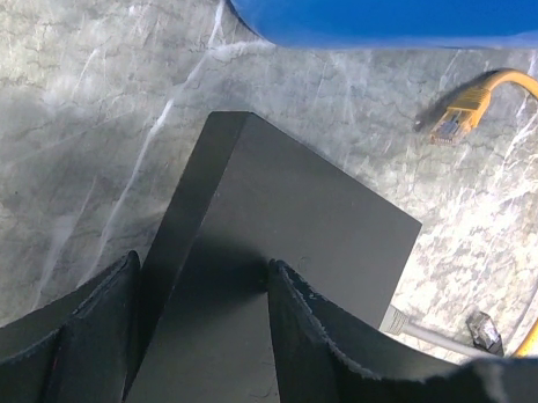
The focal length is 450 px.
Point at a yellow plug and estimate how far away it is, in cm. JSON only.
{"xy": [462, 115], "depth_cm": 20.8}
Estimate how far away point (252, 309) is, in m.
0.15
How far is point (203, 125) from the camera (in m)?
0.16
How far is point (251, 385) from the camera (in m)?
0.16
